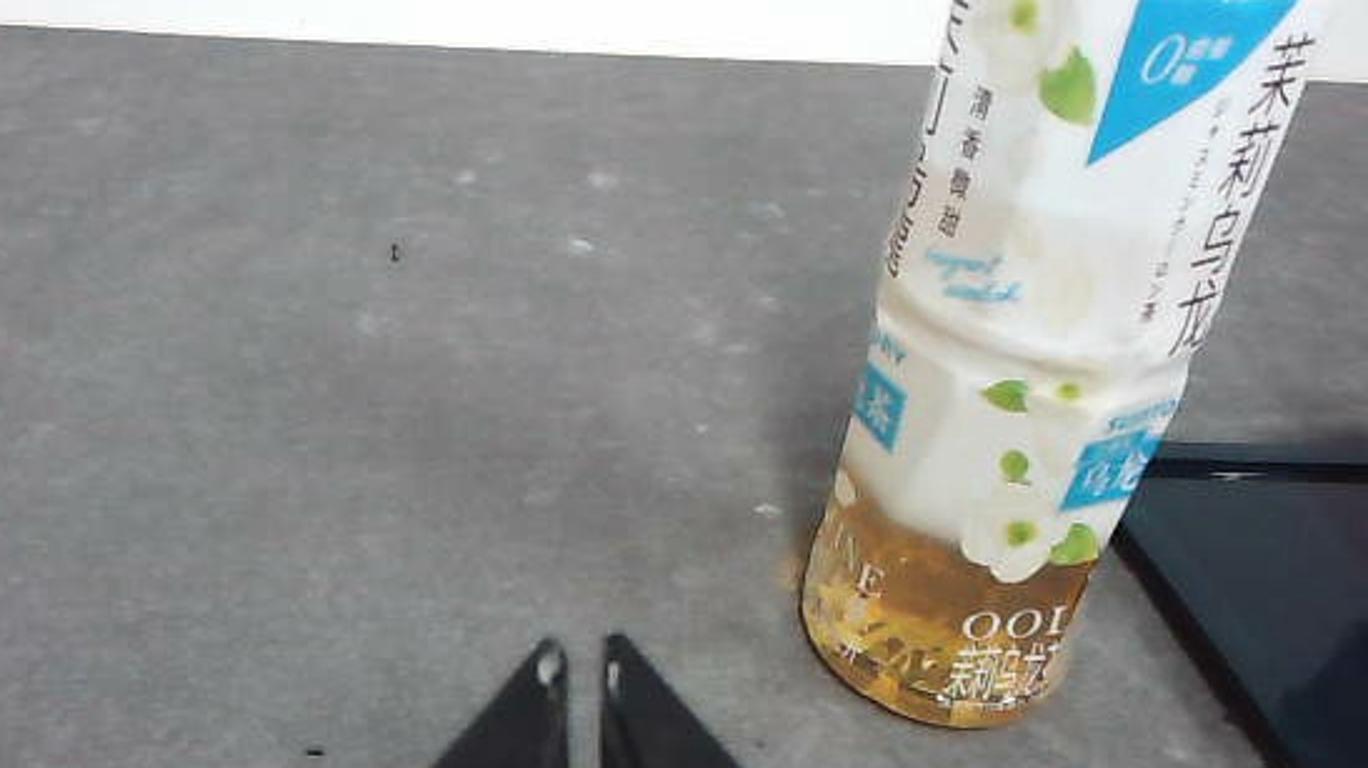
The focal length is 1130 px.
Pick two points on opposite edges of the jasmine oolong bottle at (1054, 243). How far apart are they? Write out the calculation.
True size ≈ 5.8 cm
Endpoints: (903, 196), (1221, 295)
Size in pixels = √((1221 − 903)² + (295 − 196)²) = 333 px
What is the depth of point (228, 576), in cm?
29.8
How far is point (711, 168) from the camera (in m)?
0.559
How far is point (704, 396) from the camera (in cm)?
38.7
